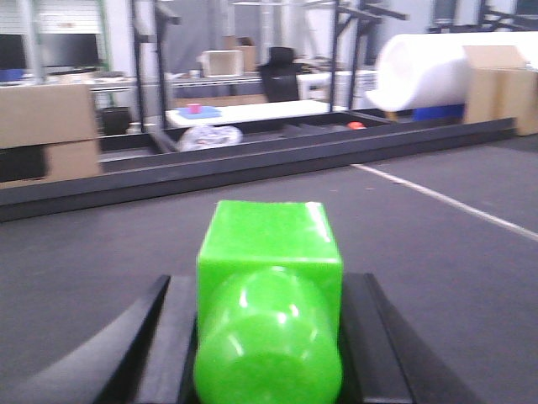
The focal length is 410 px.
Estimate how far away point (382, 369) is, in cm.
8.6
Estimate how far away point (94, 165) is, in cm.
104.2
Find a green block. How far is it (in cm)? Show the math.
Pixel: (270, 261)
Edges: (199, 302), (340, 304)
Size in pixels = √((340 - 199)² + (304 - 302)²) = 141 px
Physical size ≈ 3.5 cm
Depth = focal length × physical size / size in pixels = 410 × 3.5 / 141 = 10.2 cm
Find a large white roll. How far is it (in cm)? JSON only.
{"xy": [423, 69], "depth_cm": 182.6}
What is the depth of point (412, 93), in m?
1.827
